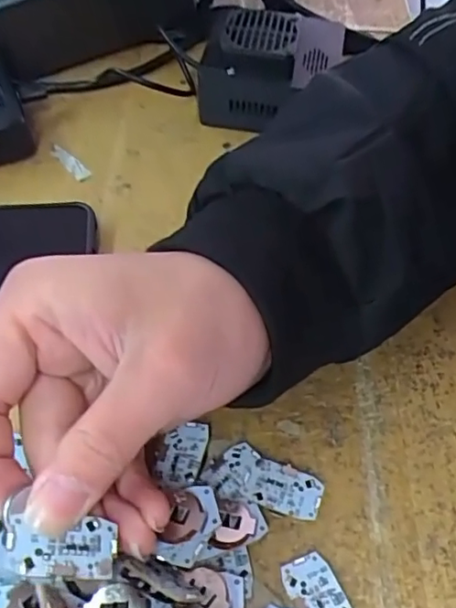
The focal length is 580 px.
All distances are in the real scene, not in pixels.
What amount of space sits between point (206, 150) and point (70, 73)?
0.107 m

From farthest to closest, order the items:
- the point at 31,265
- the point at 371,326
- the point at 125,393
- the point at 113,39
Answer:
the point at 113,39, the point at 371,326, the point at 31,265, the point at 125,393

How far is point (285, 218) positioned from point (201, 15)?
255 mm

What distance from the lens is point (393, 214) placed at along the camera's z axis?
0.207m

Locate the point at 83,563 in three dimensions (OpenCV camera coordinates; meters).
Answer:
(-0.040, 0.072, 0.156)

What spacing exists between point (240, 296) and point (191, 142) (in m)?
0.183

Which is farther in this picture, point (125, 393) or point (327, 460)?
point (327, 460)

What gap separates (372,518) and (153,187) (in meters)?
0.201

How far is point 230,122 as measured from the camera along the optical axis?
13.38 inches

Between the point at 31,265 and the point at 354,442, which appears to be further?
the point at 354,442

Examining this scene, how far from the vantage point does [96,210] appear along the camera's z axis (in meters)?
0.304

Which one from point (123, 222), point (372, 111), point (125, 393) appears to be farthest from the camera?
point (123, 222)

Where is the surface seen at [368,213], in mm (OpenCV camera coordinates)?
(49, -31, 203)

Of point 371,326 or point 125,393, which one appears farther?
point 371,326

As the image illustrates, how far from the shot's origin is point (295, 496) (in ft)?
0.683

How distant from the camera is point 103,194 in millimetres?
309

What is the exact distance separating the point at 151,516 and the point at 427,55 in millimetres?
226

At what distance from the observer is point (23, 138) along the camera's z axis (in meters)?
0.318

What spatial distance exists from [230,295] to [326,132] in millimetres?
86

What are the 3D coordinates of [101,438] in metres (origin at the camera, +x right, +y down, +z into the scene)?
(-0.035, 0.038, 0.160)

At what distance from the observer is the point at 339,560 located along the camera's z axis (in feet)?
0.651

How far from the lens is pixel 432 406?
236 mm

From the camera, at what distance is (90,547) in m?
0.159
